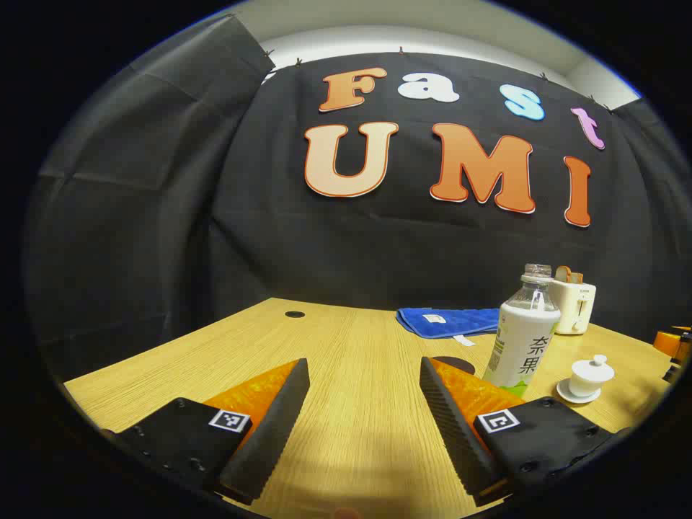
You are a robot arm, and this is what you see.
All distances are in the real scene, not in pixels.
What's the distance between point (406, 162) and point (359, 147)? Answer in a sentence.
Point (406, 162) and point (359, 147) sit about 171 millimetres from each other.
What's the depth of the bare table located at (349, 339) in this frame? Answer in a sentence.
From the viewpoint of this photo, the bare table located at (349, 339) is 470 millimetres away.
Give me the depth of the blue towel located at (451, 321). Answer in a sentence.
The distance between the lens and the blue towel located at (451, 321) is 561 millimetres.
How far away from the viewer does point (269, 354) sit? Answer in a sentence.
Point (269, 354) has a depth from the camera of 369 millimetres.
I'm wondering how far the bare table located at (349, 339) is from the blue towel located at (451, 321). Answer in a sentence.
The 3D distance between the blue towel located at (451, 321) and the bare table located at (349, 339) comes to 294 millimetres.
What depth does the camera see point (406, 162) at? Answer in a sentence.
From the viewpoint of this photo, point (406, 162) is 656 millimetres away.
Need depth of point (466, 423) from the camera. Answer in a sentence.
In this image, the depth of point (466, 423) is roughly 63 millimetres.
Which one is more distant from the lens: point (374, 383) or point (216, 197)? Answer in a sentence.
Between point (374, 383) and point (216, 197), the one lying at greater depth is point (216, 197).
